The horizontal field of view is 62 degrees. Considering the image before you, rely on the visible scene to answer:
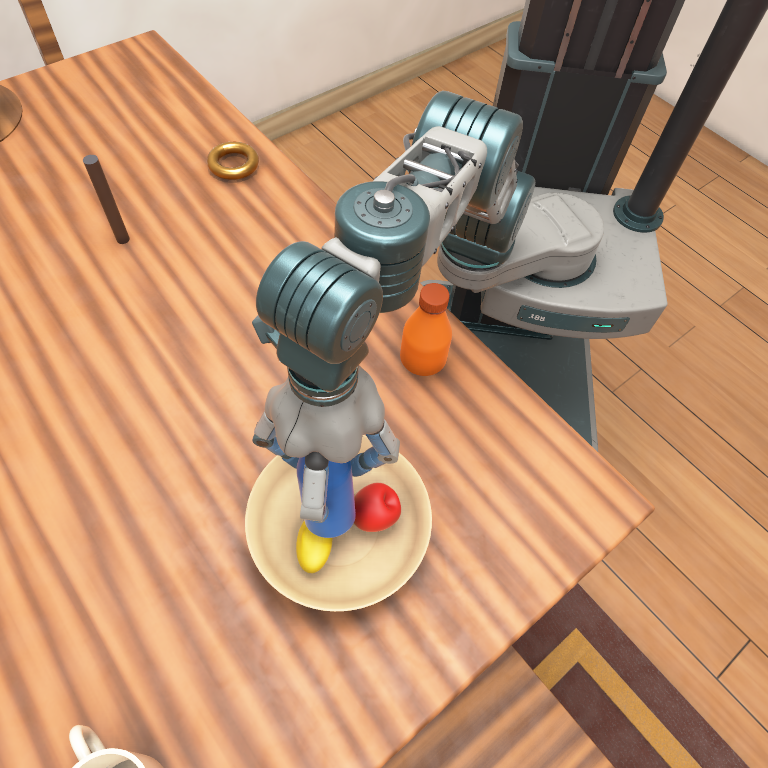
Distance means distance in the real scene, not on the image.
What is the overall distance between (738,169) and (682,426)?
1.188m

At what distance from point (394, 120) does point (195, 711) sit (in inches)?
86.06

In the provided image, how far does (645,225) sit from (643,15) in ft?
1.122

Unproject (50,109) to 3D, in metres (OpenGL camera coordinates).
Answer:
(-0.601, 0.494, -1.140)

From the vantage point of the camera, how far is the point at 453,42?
99.35 inches

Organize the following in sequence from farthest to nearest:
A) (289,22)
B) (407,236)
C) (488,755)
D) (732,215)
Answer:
(732,215), (289,22), (488,755), (407,236)

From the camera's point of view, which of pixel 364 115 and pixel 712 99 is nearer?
pixel 712 99

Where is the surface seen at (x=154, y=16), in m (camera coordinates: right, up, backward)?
(-0.626, 1.002, -1.725)

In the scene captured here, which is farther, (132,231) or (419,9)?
(419,9)

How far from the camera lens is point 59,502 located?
2.482 feet

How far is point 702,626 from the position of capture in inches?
57.19

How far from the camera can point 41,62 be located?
1.624 meters

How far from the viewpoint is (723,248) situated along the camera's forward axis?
6.908 ft

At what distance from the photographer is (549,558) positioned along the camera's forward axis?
752mm

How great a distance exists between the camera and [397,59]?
2414 millimetres

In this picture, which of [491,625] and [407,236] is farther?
[491,625]

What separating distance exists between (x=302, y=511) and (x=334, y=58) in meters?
2.062

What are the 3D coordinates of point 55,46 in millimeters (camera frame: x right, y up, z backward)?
(-737, 757, -1419)

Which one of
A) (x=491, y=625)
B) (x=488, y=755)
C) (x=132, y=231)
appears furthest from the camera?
(x=132, y=231)

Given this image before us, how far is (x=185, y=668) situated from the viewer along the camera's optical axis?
66.8 centimetres

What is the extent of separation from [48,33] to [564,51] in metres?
1.131

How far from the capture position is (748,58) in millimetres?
2209

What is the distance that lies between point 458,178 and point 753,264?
192.9 centimetres
